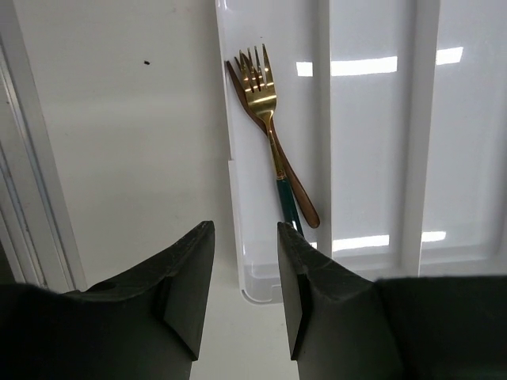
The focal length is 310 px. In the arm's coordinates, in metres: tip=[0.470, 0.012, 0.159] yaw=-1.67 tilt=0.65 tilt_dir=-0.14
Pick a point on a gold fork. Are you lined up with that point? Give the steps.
Gold fork: at (260, 90)
Where the gripper would land, going straight down: (244, 176)
Gap right in the picture ≈ 0.014 m
Gap up in the picture ≈ 0.073 m
Picture right, in the arm's axes = (cos(yaw), sin(yaw)) = (cos(-1.67), sin(-1.67)) = (-0.099, -0.995)
Picture up, in the arm's axes = (-sin(yaw), cos(yaw)) = (0.995, -0.099)
Move = gap right × picture right + gap up × picture up = 0.014 × (-0.099, -0.995) + 0.073 × (0.995, -0.099) = (0.071, -0.021) m
Target = tip + move = (0.470, 0.012) + (0.071, -0.021) = (0.541, -0.009) m
Distance to move = √(0.071² + (-0.021)²) = 0.074 m
Lined up (within 0.02 m)? 0.074 ≥ 0.02, so no
